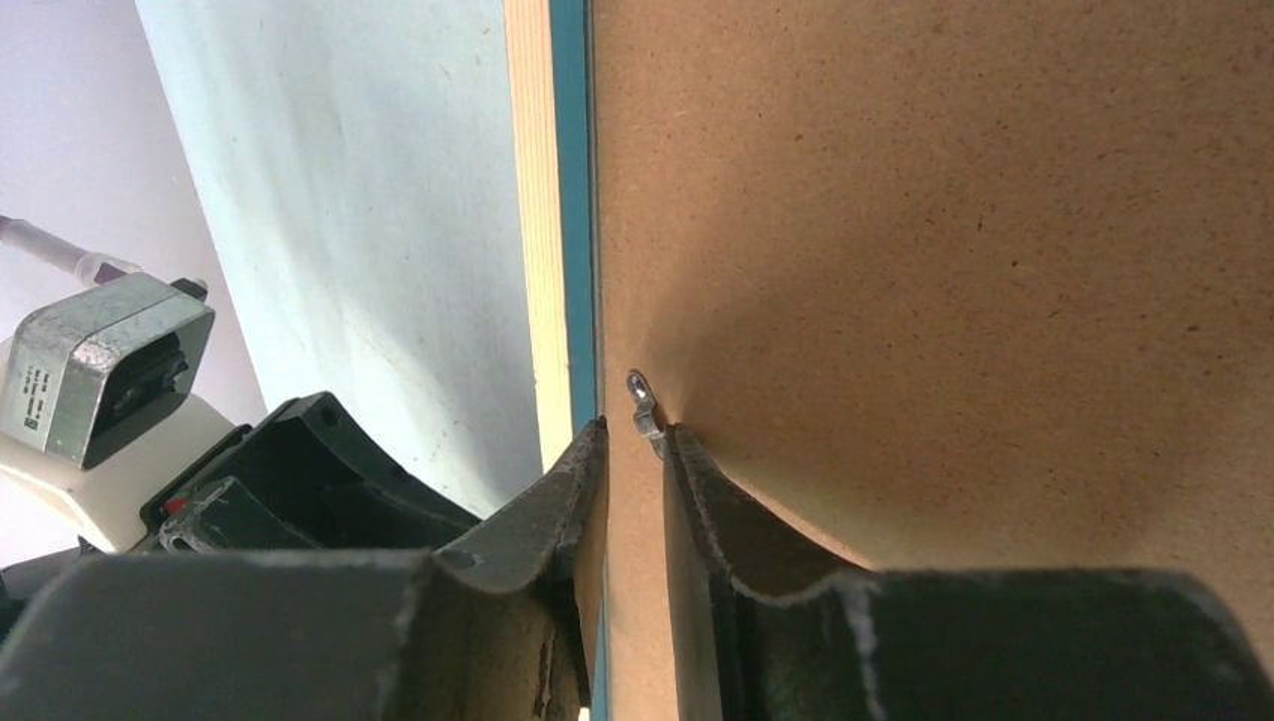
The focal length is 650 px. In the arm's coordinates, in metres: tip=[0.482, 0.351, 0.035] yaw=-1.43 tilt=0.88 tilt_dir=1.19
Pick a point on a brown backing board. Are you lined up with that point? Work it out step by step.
Brown backing board: at (935, 194)
Going straight down, the gripper lands at: (657, 422)
Gap right in the image ≈ 0.052 m
Gap up in the image ≈ 0.063 m
Image right, in the arm's axes = (cos(yaw), sin(yaw)) = (cos(-1.43), sin(-1.43)) = (0.140, -0.990)
Image up, in the arm's axes = (-sin(yaw), cos(yaw)) = (0.990, 0.140)
Move = gap right × image right + gap up × image up = 0.052 × (0.140, -0.990) + 0.063 × (0.990, 0.140) = (0.070, -0.043) m
Target = tip + move = (0.482, 0.351) + (0.070, -0.043) = (0.552, 0.308) m
Distance to move = √(0.070² + (-0.043)²) = 0.082 m
Lined up (within 0.02 m)? 0.082 ≥ 0.02, so no
